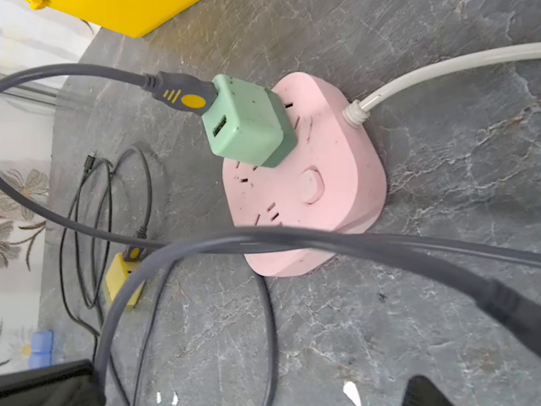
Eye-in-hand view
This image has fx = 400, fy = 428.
From the lens, point [373, 197] is about 8 inches away.
The photo places point [207, 120] at a depth of 8 inches.
Taking depth into account, point [373, 197] and point [305, 30] are 5 inches apart.
